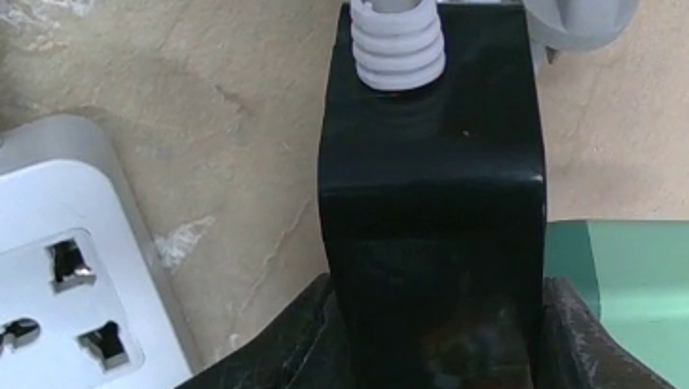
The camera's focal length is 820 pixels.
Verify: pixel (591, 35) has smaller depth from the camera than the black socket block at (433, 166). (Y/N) N
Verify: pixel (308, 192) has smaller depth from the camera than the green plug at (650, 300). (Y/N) N
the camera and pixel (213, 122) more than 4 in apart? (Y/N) Y
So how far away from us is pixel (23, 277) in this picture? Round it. About 17 cm from the camera.
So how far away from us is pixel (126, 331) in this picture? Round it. Maybe 18 cm.
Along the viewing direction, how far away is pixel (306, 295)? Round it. Around 13 cm.
